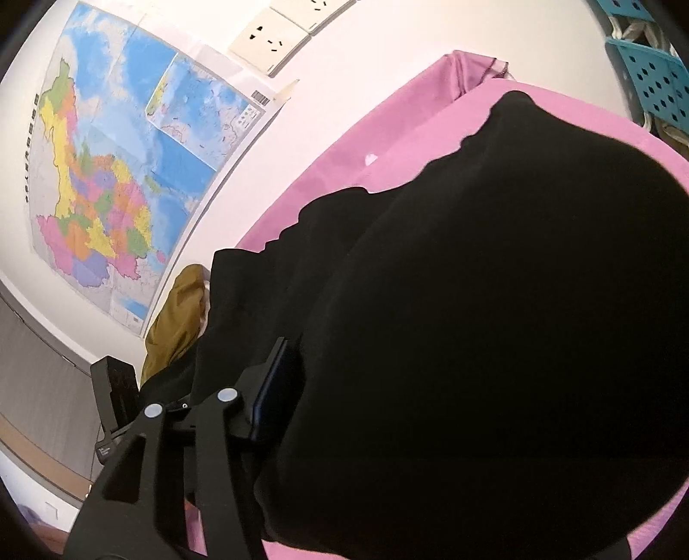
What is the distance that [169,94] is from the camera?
0.272 meters

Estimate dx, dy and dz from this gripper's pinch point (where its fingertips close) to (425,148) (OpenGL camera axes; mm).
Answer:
(74, 158, -95)

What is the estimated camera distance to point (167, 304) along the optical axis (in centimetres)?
46.3

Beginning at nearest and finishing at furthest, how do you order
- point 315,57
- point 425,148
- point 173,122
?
point 425,148 → point 315,57 → point 173,122

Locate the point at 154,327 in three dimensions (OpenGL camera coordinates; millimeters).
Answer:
(-397, -106, -434)

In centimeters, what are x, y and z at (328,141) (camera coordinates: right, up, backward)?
(-2.7, 20.0, -35.6)

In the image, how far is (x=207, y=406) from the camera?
2.64 inches

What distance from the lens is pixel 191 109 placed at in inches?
11.75

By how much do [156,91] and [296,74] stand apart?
0.241 metres

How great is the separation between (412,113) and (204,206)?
0.386m

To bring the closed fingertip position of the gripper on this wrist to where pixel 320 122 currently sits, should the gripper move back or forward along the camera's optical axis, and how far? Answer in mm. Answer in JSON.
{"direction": "forward", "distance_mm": 206}

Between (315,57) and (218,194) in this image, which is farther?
(218,194)

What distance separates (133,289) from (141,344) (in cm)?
38.6

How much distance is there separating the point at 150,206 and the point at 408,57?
20.72 inches

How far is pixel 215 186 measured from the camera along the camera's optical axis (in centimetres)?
40.2

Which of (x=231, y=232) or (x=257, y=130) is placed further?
(x=231, y=232)

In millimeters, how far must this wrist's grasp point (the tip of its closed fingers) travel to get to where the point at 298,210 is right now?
328

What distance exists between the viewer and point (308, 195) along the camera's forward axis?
399 millimetres

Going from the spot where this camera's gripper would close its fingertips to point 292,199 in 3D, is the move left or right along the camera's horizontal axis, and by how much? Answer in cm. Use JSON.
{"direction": "left", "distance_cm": 8.8}

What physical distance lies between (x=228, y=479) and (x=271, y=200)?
433 mm

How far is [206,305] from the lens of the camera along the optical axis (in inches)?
18.75

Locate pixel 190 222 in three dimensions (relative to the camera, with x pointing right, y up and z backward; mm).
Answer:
(-307, 105, -450)

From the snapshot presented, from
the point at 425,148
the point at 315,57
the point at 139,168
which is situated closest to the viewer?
the point at 425,148

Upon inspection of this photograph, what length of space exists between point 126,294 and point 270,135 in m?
0.652

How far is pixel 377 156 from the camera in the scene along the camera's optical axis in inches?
13.76

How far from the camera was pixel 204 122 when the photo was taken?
1.045 ft

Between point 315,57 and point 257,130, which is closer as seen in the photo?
point 315,57
